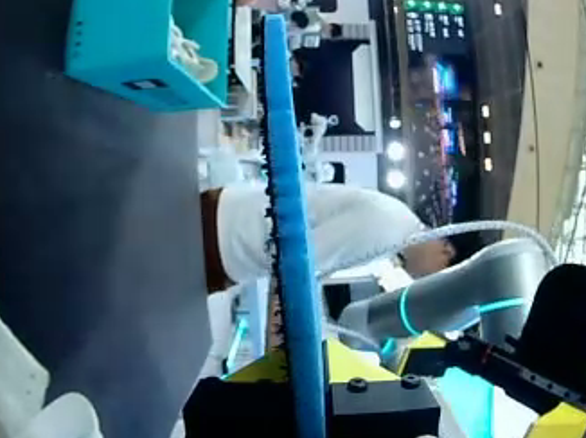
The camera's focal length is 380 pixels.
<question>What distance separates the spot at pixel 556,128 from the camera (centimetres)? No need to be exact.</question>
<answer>477 centimetres.</answer>
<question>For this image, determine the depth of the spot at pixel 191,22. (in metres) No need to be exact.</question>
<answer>0.71 metres.</answer>
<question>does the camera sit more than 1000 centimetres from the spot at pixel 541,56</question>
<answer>No.</answer>
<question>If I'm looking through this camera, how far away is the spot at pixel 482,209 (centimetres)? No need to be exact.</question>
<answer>648 centimetres.</answer>
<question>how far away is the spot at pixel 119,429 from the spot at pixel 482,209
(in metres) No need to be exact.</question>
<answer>7.13 metres.</answer>
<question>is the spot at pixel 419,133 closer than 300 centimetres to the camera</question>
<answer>No.</answer>
